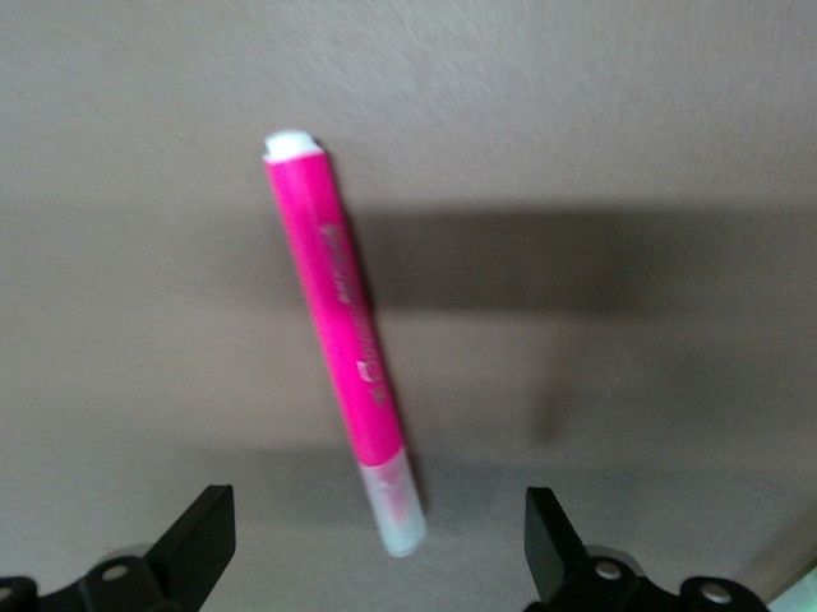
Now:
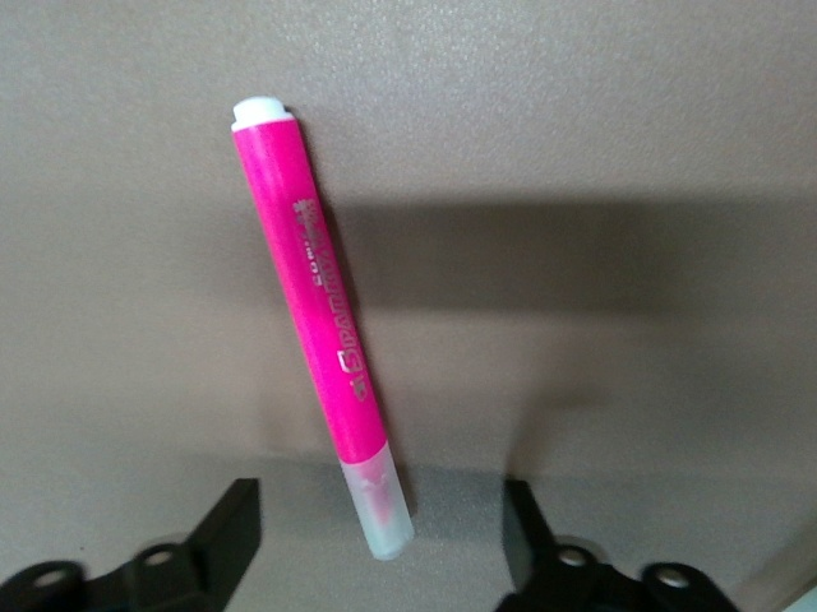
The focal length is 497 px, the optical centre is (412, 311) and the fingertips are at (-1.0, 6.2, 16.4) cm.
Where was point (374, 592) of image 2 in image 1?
[388, 588]
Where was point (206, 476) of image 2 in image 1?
[212, 470]
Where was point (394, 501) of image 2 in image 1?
[408, 501]
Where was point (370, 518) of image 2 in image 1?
[386, 517]
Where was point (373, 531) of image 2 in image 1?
[388, 529]
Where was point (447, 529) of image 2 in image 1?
[458, 528]
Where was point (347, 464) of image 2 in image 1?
[366, 467]
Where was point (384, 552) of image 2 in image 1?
[399, 550]
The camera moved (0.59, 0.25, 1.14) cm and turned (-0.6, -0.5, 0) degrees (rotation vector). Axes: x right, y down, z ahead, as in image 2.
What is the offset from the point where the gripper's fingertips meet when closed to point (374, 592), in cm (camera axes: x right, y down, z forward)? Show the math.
Match in image 1: (388, 588)
Lens distortion: small
Corrected for the turn = (388, 588) rotated by (0.6, 0.5, 0) degrees = (392, 581)
Parallax in x = 392 - 374 = 18 px
Pixels from centre = 392 - 412 = -20 px
Depth = (focal length * move right - pixels from centre * move ahead) / parallax = (497 * 0.59 - (-20) * 1.14) / 18 = (293.23 - (-22.8)) / 18 = 316.03 / 18 = 17.6 cm
Right of the camera ≈ -1.4 cm
Down from the camera ≈ 10.1 cm
Offset = (right, down, depth) - fingertips = (-1.4, 10.1, 17.6) - (-1.0, 6.2, 16.4) = (-0.4, 3.9, 1.2) cm
Between the fingers? no
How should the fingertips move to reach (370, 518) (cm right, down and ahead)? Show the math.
Match in image 1: (386, 517)
Lens distortion: small
Corrected for the turn = (386, 517) rotated by (0.6, 0.5, 0) degrees = (390, 511)
Parallax in x = 390 - 370 = 20 px
Pixels from centre = 390 - 412 = -22 px
Depth = (focal length * move right - pixels from centre * move ahead) / parallax = (497 * 0.59 - (-22) * 1.14) / 20 = (293.23 - (-25.08)) / 20 = 318.31 / 20 = 15.9 cm
Right of the camera = (x - centre x) * depth / focal length = (370 - 412) * 15.9 / 497 = -1.3 cm
Down from the camera = (y - centre y) * depth / focal length = (518 - 311) * 15.9 / 497 = 6.6 cm
Offset = (right, down, depth) - fingertips = (-1.3, 6.6, 15.9) - (-1.0, 6.2, 16.4) = (-0.3, 0.4, -0.5) cm
Between the fingers? yes
